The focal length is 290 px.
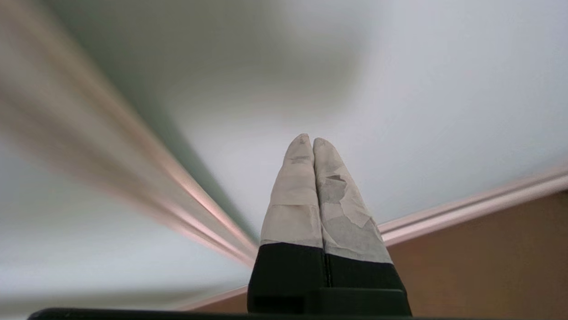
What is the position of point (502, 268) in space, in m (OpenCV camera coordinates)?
(0.628, 0.312, 0.836)

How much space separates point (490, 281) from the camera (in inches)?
32.59

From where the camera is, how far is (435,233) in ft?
2.89

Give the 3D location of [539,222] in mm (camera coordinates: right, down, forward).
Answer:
(758, 186, 862)

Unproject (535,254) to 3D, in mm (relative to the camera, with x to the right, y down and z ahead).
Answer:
(719, 270, 831)

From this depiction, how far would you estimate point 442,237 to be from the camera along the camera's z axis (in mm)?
882

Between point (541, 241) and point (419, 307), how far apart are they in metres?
0.41

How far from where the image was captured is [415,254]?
861mm

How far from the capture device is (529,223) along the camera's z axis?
864 mm

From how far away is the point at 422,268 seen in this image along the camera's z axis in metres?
0.85

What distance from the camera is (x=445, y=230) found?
88.7 centimetres

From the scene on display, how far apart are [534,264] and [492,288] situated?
5.39 inches

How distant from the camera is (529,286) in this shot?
810 millimetres

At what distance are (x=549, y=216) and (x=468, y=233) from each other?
0.770 feet

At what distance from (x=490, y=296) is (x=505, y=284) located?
0.180 feet

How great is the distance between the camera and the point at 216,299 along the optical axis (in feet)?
2.58

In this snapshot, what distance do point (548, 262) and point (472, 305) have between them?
24.6 centimetres
